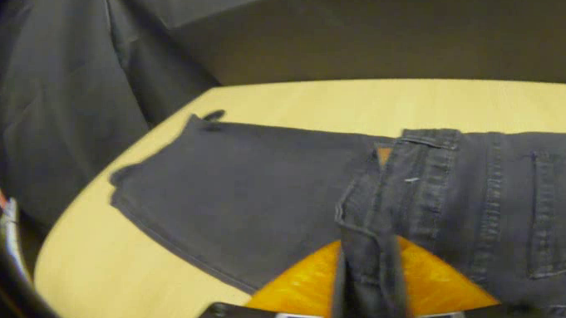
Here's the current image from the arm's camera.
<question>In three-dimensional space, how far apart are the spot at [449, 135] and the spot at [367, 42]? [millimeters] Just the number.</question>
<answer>228</answer>
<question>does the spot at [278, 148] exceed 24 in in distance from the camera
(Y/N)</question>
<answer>N.</answer>
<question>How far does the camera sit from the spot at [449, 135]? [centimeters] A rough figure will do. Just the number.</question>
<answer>21</answer>
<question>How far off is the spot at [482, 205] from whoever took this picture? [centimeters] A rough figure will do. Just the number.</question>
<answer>15</answer>
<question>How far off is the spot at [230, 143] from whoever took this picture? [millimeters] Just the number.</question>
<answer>351</answer>
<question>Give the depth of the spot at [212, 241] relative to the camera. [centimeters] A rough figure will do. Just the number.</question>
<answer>23</answer>
